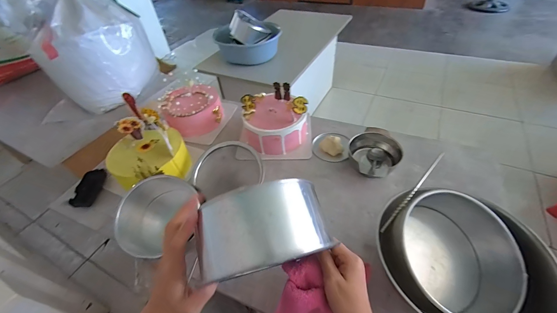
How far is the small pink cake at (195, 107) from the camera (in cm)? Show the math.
Edges: (159, 108), (223, 109)
True size: about 19.8 cm
Size in pixels = sqrt((223 - 159)^2 + (109 - 108)^2) = 64 px
Focal length: about 250 px
Distance = focal length * true size / size in pixels = 250 * 19.8 / 64 = 77.3 cm
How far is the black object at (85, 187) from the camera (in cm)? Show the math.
Edges: (101, 168), (77, 207)
True size: about 11.7 cm
Size in pixels = sqrt((101 - 77)^2 + (207 - 168)^2) = 46 px
Distance = focal length * true size / size in pixels = 250 * 11.7 / 46 = 63.6 cm
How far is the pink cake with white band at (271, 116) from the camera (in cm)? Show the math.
Edges: (275, 82), (275, 159)
True size: about 21.2 cm
Size in pixels = 159 - 82 = 77 px
Distance = focal length * true size / size in pixels = 250 * 21.2 / 77 = 68.8 cm
